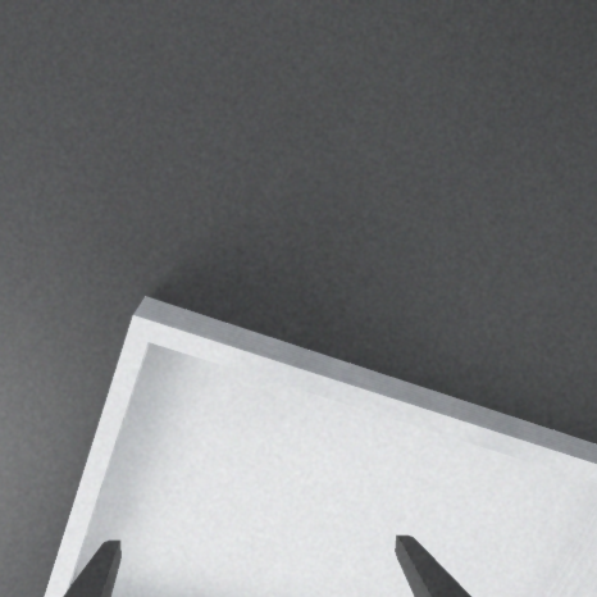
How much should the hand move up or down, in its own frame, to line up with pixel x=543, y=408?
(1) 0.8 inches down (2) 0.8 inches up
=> 2
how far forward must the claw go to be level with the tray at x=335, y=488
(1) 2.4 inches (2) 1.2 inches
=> 2
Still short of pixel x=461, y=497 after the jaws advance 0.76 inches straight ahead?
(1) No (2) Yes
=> 2
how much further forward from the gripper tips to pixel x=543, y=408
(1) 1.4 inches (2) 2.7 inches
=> 1
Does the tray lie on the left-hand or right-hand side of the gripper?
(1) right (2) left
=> 1
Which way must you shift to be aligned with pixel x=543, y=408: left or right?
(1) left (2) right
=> 2
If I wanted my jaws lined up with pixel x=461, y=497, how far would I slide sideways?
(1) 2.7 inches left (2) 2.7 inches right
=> 2
